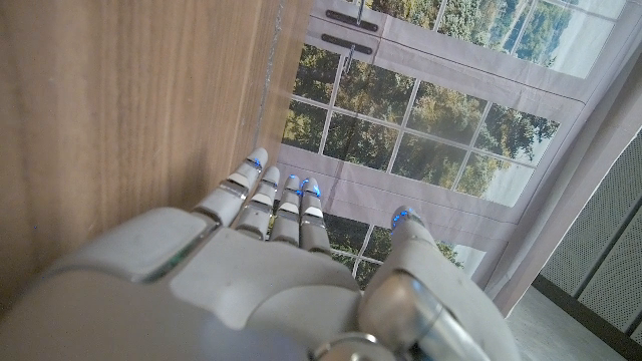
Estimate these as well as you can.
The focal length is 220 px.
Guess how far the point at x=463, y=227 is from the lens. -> Along the camera's viewing axis, the point at x=463, y=227 is 68.2 centimetres out.
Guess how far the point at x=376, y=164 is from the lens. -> Along the camera's viewing axis, the point at x=376, y=164 is 62.0 centimetres out.
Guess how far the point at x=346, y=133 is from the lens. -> Along the camera's viewing axis, the point at x=346, y=133 is 59.4 centimetres out.
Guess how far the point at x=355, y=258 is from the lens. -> Along the camera's viewing axis, the point at x=355, y=258 is 70.9 centimetres out.
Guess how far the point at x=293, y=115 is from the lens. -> Along the camera's viewing axis, the point at x=293, y=115 is 57.9 centimetres out.
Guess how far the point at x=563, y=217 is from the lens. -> Along the camera's viewing axis, the point at x=563, y=217 is 64.3 centimetres out.
